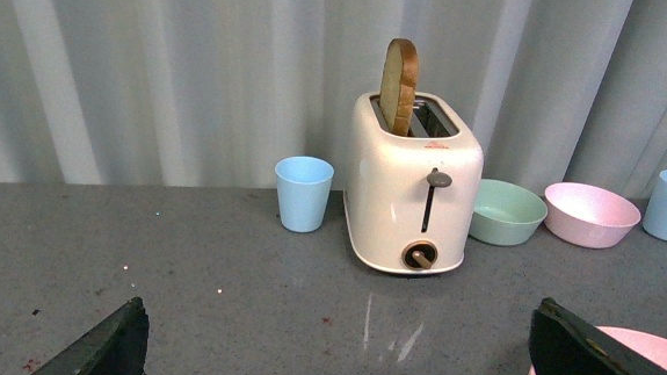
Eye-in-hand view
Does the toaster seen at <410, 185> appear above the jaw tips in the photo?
yes
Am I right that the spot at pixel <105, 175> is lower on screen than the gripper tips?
no
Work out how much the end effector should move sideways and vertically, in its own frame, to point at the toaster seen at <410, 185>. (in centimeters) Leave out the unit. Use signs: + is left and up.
(-11.1, -14.2)
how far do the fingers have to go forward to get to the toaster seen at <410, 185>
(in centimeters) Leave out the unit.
35.7
